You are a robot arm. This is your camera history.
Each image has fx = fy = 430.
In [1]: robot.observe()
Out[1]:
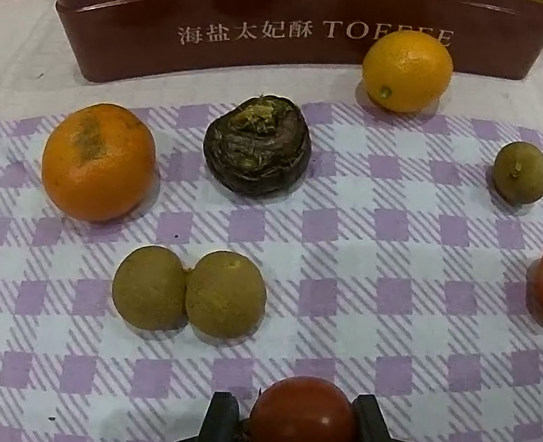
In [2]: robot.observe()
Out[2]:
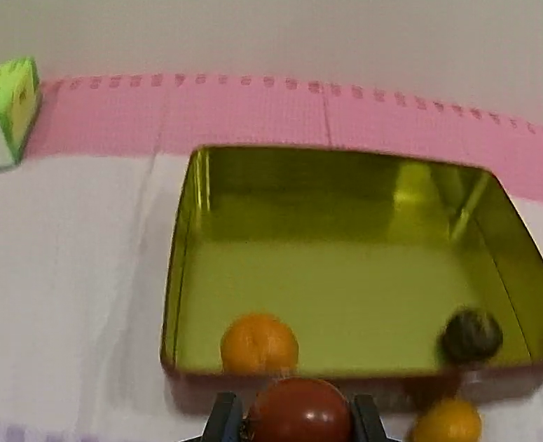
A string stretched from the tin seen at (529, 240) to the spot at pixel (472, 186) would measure 3.1in.
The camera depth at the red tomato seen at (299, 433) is 3.8in.
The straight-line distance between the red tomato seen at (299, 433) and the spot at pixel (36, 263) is 10.0in.
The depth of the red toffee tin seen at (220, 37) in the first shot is 6.9in.
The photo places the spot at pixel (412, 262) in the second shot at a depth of 12.0in.
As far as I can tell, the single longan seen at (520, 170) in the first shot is 5.7in from the camera.
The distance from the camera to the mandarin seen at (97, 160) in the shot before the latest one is 5.0in.
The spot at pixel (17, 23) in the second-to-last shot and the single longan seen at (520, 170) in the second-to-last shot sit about 11.3in from each other.
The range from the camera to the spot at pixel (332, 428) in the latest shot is 3.8in.
